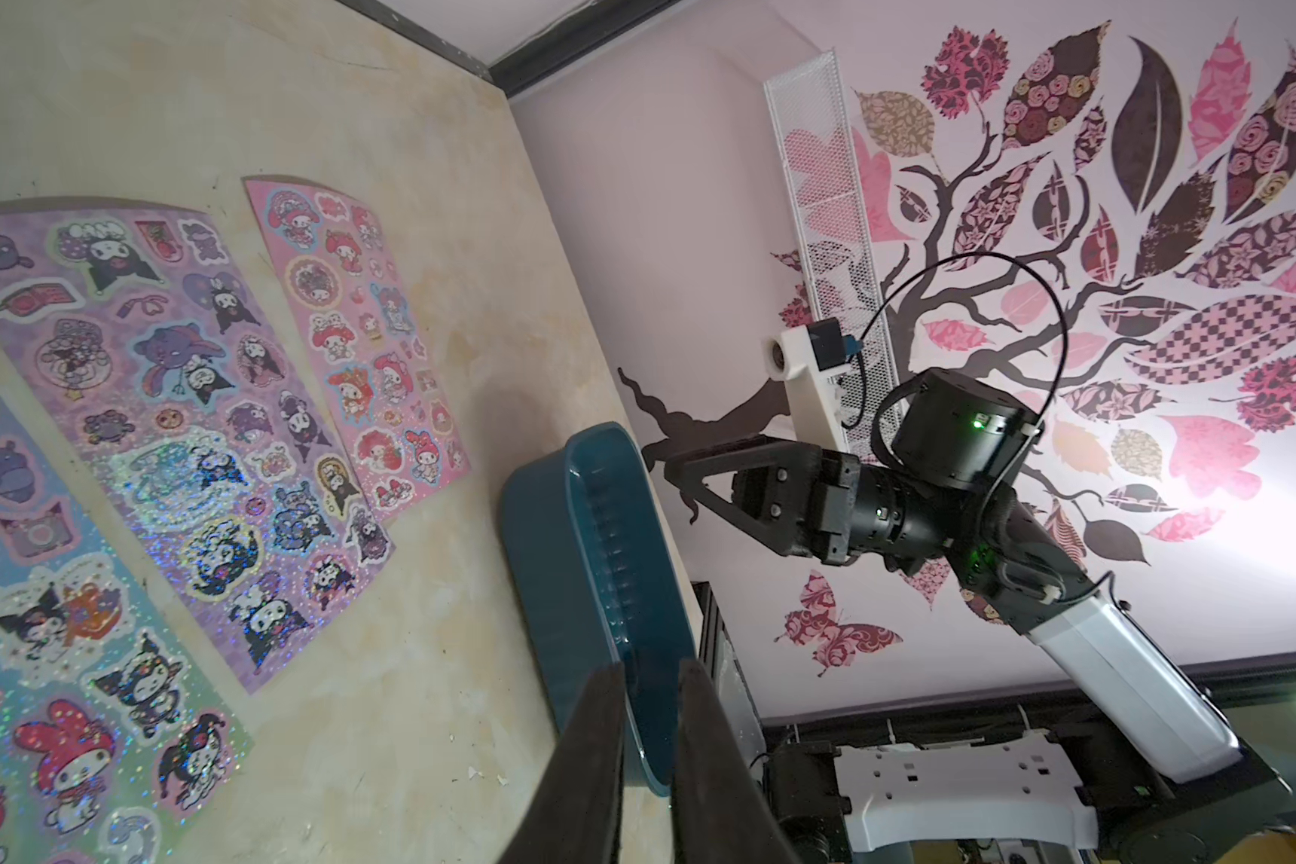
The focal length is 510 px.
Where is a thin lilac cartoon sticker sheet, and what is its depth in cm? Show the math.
Location: (116, 304)
Edge pixels: (85, 459), (269, 328)
Span in pixels = sqrt((269 - 85)^2 + (459 - 328)^2) = 226 px
Actual span ≈ 8.3 cm
Distance from the camera = focal length * actual span / span in pixels = 510 * 8.3 / 226 = 18.7 cm
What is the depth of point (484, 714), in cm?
29.6
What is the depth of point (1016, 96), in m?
0.566
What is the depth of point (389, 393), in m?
0.290
